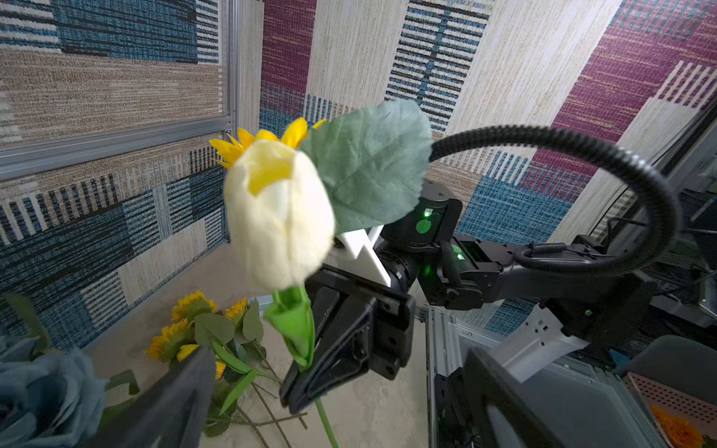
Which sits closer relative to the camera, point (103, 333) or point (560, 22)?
point (560, 22)

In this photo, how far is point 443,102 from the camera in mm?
566

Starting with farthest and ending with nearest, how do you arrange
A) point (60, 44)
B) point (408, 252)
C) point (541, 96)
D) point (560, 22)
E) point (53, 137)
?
point (541, 96)
point (560, 22)
point (53, 137)
point (60, 44)
point (408, 252)

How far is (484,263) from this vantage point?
293mm

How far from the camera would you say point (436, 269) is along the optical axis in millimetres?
281

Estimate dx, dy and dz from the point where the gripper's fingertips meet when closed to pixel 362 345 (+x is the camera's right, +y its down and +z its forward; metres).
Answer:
(0.012, 0.039, 0.093)

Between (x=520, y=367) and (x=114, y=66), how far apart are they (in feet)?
2.760

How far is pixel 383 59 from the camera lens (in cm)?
55.8

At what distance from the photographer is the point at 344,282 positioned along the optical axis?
21.2 cm

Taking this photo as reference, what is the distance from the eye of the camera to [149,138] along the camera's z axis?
50.3 centimetres

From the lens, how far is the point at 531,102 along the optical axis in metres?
0.529

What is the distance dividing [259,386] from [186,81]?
2.133 feet

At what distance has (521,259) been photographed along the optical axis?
0.307 m

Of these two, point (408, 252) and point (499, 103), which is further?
point (499, 103)

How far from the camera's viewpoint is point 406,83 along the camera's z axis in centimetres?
56.6

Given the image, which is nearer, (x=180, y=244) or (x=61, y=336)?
(x=61, y=336)

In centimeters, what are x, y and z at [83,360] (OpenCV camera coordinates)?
(-18.1, 9.2, 17.1)

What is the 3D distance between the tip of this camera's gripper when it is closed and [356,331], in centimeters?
8.8

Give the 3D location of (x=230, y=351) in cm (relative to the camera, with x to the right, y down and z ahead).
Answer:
(-24.6, 26.6, 53.2)

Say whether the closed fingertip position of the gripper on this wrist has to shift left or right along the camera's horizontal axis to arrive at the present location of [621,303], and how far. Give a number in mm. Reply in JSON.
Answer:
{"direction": "right", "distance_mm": 340}

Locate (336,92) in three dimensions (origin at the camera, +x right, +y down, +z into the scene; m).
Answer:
(-0.026, -0.289, 0.617)

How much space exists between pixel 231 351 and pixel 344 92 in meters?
0.607

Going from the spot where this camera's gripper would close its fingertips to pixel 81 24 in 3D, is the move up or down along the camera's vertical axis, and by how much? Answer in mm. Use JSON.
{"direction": "up", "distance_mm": 321}

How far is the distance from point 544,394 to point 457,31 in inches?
33.77

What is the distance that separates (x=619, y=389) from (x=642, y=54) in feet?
2.705

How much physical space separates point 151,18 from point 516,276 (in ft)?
2.344

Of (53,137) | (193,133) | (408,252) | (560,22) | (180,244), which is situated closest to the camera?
(408,252)
